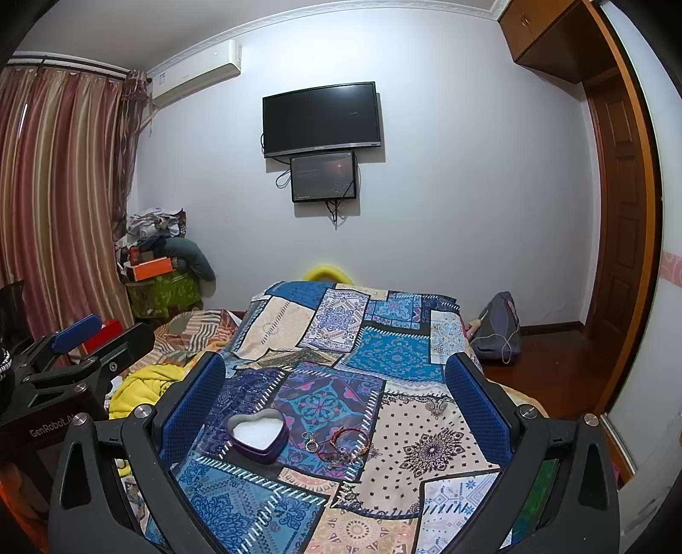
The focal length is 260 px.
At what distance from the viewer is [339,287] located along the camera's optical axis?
1.02 m

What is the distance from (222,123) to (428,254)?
1.69 metres

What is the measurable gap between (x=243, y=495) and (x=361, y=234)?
1487mm

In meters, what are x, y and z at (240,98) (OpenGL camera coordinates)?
(-0.650, 1.298, -1.444)

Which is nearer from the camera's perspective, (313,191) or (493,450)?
(493,450)

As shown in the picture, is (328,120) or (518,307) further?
(518,307)

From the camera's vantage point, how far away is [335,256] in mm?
1660

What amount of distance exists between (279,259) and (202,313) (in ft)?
2.19

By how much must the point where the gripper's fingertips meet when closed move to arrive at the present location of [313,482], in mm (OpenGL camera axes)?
(-28, -247, -163)

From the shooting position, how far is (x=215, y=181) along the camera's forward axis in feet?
5.42

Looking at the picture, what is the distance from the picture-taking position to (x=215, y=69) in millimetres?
1269

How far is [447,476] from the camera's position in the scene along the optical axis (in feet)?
0.81

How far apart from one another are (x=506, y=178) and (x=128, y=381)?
204.7 centimetres

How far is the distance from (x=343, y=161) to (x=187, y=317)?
1.22m

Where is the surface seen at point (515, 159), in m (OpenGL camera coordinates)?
(1.174, 0.786, -1.246)

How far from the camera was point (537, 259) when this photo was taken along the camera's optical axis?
4.577ft

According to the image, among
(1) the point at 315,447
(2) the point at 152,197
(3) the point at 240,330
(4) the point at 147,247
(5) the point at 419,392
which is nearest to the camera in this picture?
(1) the point at 315,447

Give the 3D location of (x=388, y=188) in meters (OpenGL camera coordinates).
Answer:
(0.338, 0.554, -1.477)

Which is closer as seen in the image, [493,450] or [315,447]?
[493,450]

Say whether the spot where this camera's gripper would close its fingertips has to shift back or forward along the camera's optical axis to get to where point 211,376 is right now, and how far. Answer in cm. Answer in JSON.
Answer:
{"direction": "back", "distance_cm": 3.9}

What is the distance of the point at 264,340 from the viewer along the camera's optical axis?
76.9 centimetres

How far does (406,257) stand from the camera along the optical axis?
1579mm

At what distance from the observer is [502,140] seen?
4.038ft

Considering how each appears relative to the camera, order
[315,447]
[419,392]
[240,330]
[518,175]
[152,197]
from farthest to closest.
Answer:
[152,197], [518,175], [240,330], [419,392], [315,447]

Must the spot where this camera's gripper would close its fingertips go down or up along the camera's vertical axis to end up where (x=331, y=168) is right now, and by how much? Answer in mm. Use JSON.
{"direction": "up", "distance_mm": 694}

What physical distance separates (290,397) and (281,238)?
1346 millimetres

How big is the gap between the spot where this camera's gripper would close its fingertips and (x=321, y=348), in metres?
0.64
